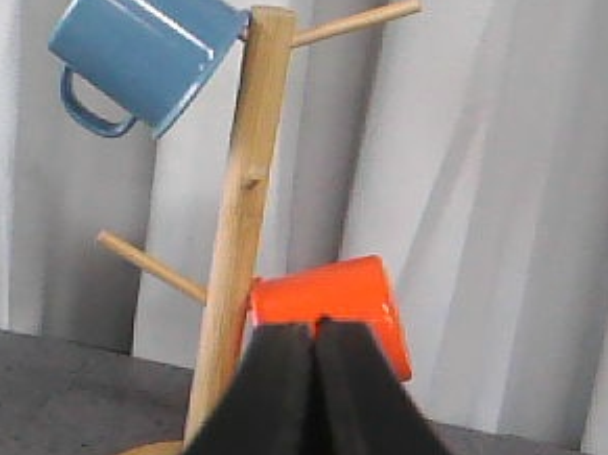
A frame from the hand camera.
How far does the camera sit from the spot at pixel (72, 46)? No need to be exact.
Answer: about 45cm
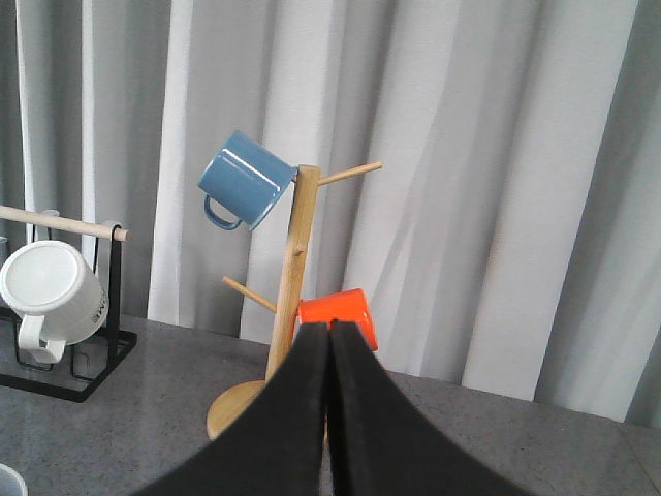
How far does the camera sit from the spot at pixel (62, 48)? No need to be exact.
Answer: about 67cm
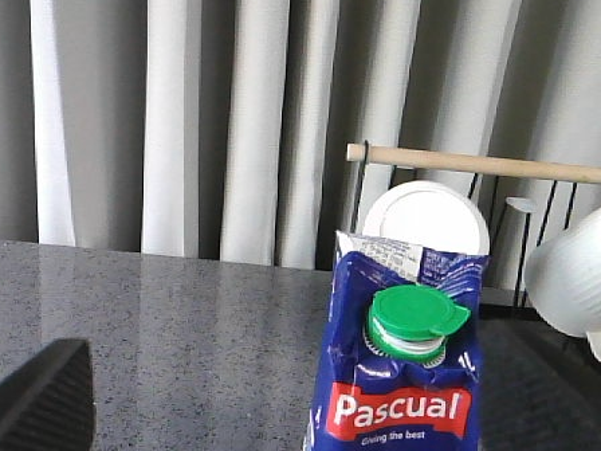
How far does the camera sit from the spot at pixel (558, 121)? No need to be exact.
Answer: about 61cm
